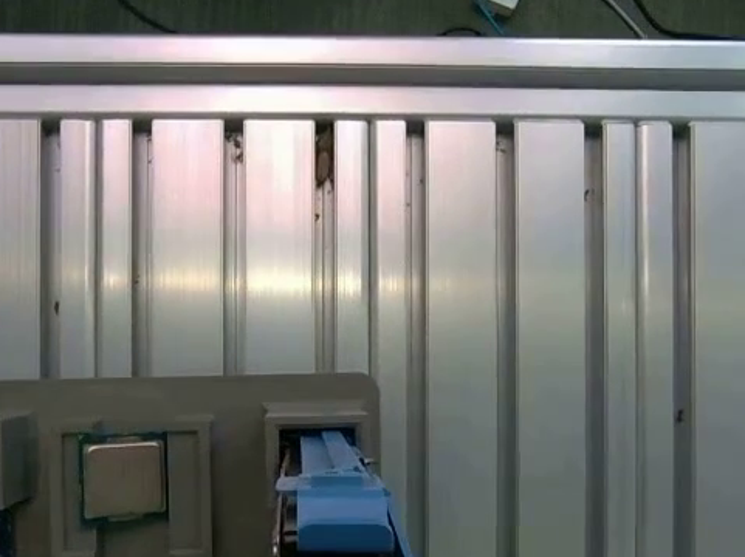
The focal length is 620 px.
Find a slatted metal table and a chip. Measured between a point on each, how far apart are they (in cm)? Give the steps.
Slatted metal table: pixel (559, 291), depth ≈ 27.2 cm
Chip: pixel (124, 477), depth ≈ 24.9 cm
Difference in the image plane ≈ 20.2 cm
Depth difference = 27.2 − 24.9 = 2.3 cm
Total distance = √(difference in the image plane² + depth difference²) = √(20.2² + 2.3²) = 20.3 cm
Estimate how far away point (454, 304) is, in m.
0.271
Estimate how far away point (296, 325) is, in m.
0.269
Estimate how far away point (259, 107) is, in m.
0.269
